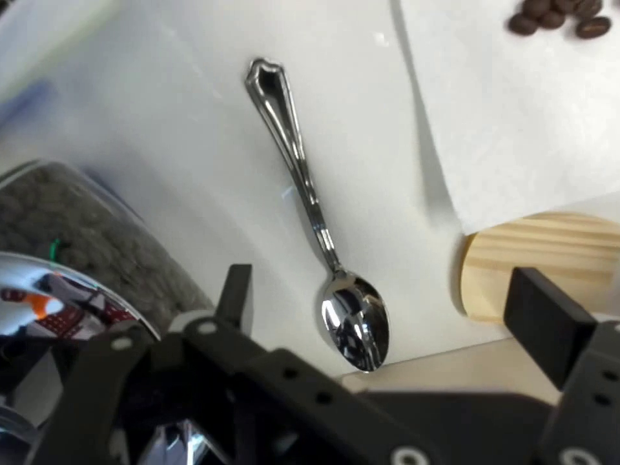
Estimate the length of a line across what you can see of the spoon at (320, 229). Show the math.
Actual size ≈ 17.7 cm
Opposite edges: (254, 59), (375, 370)
Apparent size = √((375 - 254)² + (370 - 59)²) = 334 px
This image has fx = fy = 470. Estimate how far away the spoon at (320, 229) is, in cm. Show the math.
Depth = focal length · actual size / apparent size = 470 · 17.7 / 334 = 24.9 cm
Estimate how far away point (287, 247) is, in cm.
25.6
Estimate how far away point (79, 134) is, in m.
0.247
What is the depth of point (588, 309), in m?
0.236
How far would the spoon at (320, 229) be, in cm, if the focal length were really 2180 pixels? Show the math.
Depth = focal length · actual size / apparent size = 2180 · 17.7 / 334 = 115.5 cm
